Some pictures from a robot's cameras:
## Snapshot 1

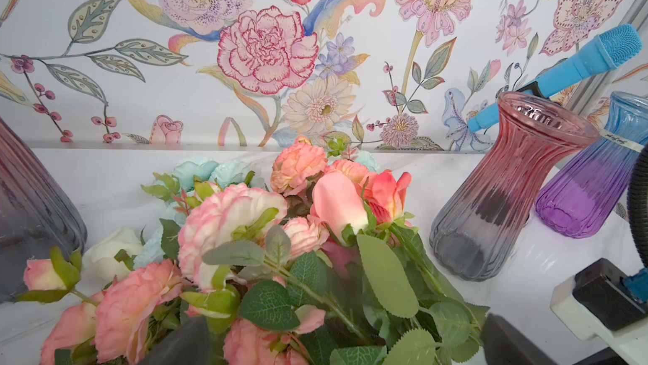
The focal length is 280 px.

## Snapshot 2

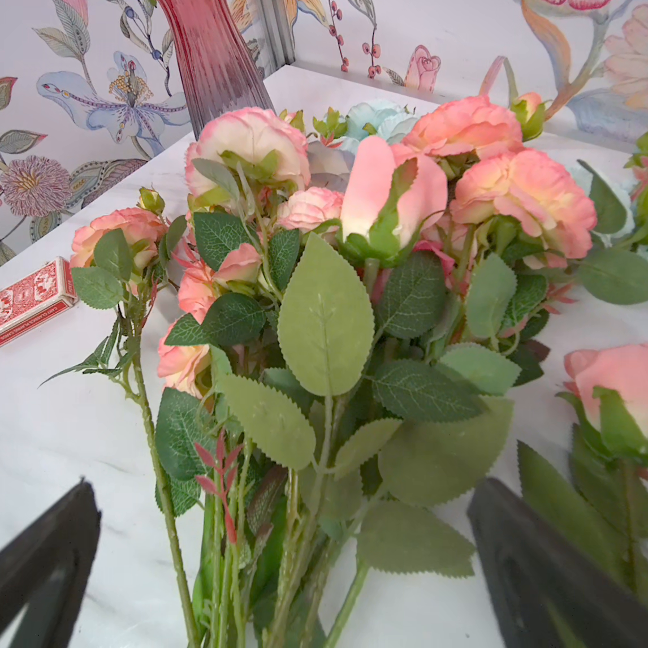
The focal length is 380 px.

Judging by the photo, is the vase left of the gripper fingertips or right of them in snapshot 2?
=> left
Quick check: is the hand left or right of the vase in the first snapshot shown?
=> right
